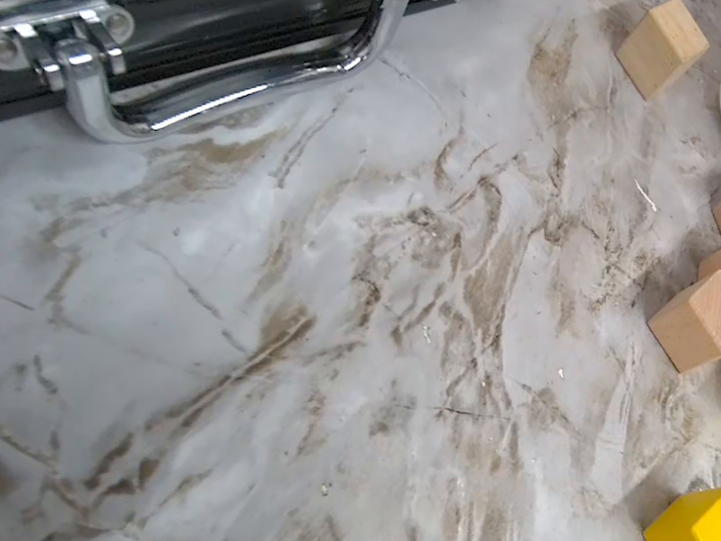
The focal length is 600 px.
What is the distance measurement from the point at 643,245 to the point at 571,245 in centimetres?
4.4

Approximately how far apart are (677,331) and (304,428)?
0.162 metres

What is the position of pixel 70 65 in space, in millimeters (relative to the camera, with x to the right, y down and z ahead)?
(-68, -46, 192)

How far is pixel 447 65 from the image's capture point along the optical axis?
28.1 centimetres

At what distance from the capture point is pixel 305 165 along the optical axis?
24.3 cm

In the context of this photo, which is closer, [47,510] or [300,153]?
[47,510]

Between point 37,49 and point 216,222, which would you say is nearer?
point 37,49

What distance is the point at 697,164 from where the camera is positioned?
12.14 inches

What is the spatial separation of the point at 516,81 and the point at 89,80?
0.570 ft

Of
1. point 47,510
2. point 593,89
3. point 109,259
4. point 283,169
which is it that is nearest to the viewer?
point 47,510

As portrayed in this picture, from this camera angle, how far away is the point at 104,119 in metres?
0.210

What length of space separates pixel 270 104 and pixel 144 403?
0.360ft

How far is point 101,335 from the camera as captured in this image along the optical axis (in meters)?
0.203

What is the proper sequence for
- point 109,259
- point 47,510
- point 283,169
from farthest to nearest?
point 283,169 → point 109,259 → point 47,510

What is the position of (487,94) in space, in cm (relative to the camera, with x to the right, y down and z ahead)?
(5.9, -7.3, 28.2)

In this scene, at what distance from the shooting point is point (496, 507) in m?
0.206

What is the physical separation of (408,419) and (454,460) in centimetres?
2.2

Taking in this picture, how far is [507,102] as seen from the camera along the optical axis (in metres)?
0.283

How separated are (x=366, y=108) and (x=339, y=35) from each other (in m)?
0.025

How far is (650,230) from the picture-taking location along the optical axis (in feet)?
0.918

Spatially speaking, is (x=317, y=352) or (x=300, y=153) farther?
(x=300, y=153)

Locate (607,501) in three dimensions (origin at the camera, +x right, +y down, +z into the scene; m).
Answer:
(0.096, 0.085, 0.217)

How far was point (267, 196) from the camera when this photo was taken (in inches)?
9.20
